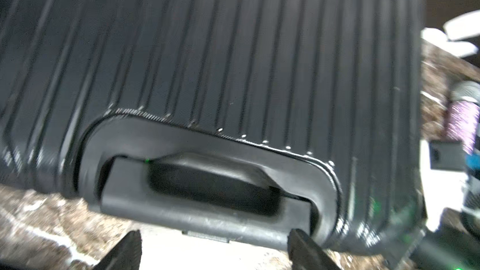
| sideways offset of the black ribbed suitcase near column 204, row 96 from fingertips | Left: 7 millimeters. |
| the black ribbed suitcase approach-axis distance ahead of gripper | 80 millimeters. |
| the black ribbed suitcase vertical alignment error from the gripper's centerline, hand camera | Up: 43 millimeters. |
